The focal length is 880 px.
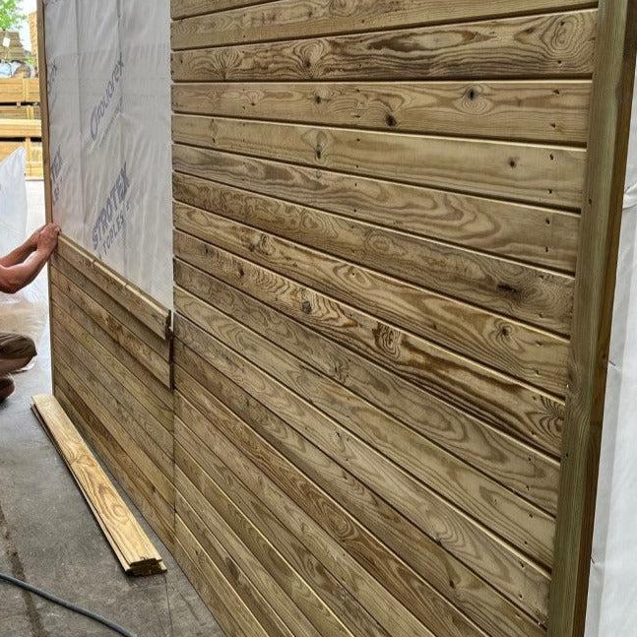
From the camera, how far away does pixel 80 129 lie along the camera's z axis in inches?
201

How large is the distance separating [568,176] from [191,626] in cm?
269

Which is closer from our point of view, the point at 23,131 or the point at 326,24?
the point at 326,24

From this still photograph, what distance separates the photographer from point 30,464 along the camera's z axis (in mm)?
5310

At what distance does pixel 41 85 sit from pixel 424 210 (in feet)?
14.7

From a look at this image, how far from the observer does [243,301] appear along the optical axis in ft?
10.2

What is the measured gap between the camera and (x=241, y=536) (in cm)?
335

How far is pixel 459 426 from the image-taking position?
6.70 feet

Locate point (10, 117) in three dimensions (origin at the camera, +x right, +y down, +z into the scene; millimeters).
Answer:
(-6555, -4275, 18706)

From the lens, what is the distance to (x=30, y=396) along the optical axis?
6.52 m

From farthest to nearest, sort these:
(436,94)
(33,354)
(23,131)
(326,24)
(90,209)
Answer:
(23,131) → (33,354) → (90,209) → (326,24) → (436,94)

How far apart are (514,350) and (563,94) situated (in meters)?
0.53

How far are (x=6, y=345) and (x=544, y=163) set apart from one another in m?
5.13

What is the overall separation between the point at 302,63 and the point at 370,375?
3.10 feet

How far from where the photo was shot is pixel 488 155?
1854 mm

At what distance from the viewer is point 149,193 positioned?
409 cm

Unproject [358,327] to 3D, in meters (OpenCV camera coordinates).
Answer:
(0.11, 0.02, 2.40)

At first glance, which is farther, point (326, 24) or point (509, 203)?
point (326, 24)

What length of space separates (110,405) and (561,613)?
3628mm

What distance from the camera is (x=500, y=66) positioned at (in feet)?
5.86

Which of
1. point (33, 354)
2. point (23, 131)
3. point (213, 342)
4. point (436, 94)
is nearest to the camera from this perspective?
point (436, 94)

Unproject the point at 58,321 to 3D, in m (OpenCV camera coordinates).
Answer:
(-1.76, 0.02, 6.00)
